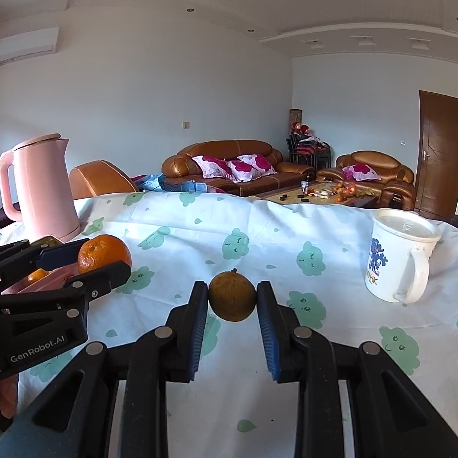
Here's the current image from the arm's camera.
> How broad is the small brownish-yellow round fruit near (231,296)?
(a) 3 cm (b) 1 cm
a
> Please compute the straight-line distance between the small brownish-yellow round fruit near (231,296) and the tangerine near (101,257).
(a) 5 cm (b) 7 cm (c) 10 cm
c
